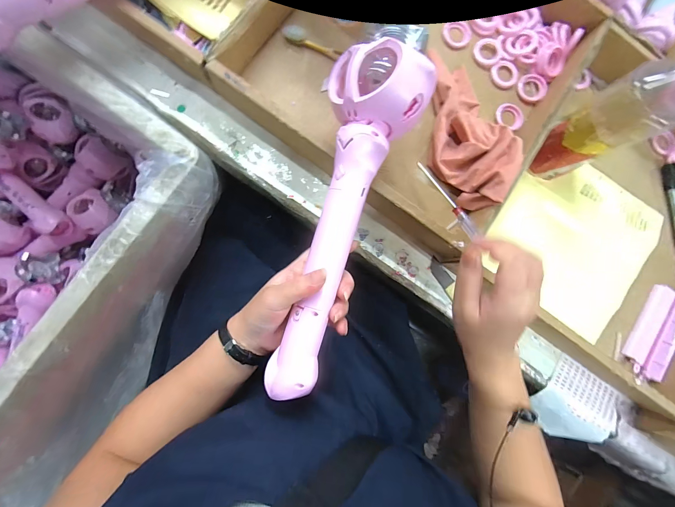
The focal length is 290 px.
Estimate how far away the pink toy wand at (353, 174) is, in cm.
27.4
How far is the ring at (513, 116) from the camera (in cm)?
39.9
